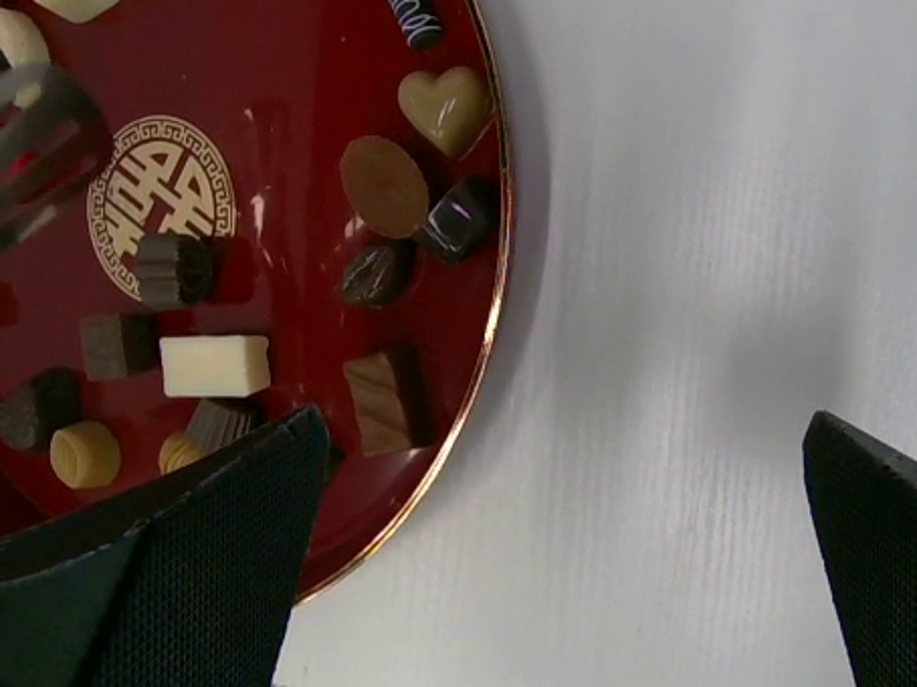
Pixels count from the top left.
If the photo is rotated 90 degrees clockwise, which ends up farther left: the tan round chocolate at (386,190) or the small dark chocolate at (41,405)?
the small dark chocolate
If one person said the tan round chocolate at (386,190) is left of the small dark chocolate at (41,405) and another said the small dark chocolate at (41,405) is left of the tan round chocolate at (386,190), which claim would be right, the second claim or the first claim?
the second claim
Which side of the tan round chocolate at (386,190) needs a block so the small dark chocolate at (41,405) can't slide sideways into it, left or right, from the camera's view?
left
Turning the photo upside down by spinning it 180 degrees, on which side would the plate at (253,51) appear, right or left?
right
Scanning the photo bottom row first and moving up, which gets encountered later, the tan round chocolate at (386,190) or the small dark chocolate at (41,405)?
the tan round chocolate
